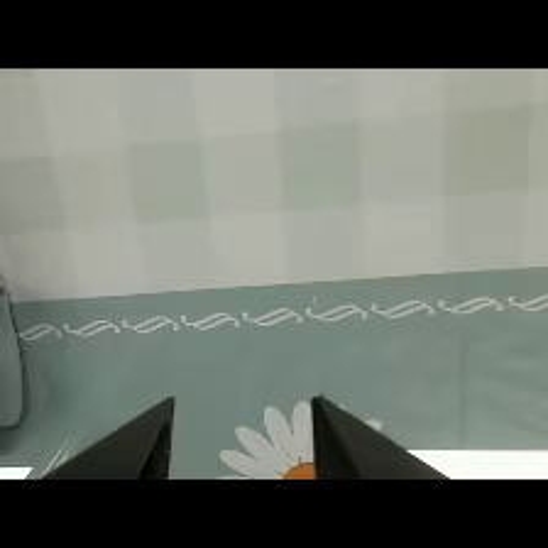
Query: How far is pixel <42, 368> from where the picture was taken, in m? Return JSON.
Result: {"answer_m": 0.352}
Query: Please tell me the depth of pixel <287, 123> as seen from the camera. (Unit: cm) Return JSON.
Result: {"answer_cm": 28.9}
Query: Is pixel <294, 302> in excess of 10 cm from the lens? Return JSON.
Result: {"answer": true}
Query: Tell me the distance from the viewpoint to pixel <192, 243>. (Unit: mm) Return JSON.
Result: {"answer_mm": 318}
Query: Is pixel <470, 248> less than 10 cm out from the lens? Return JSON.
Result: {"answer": false}
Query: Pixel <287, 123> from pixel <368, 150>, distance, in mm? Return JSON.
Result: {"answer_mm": 44}
